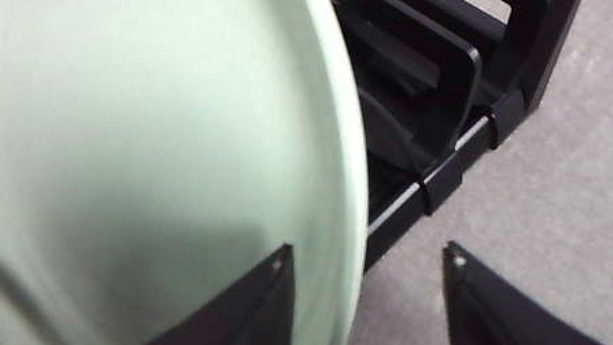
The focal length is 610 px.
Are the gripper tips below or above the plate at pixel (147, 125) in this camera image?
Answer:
In the camera image, the gripper tips are below the plate at pixel (147, 125).
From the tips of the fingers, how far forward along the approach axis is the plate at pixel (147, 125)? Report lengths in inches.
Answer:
2.0 inches forward.
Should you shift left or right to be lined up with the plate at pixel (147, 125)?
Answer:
That's left.
